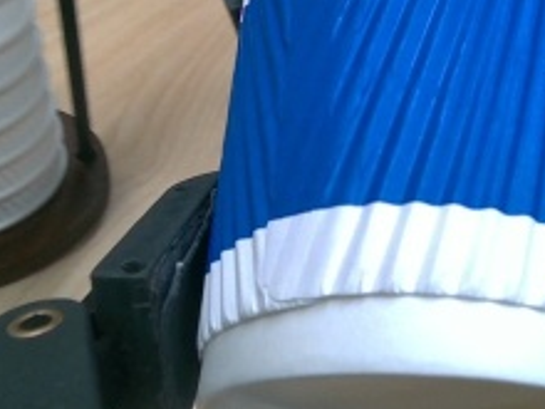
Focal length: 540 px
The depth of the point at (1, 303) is 21.5 centimetres.
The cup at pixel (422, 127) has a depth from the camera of 5.9 centimetres.
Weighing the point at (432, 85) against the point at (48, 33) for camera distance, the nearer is the point at (432, 85).
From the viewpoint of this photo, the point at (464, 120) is 5.9 centimetres away.
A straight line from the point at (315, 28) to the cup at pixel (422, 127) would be 2.0 centimetres long.
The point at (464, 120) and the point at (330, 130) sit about 1.5 centimetres from each other.
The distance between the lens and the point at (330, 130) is 6.2 centimetres.
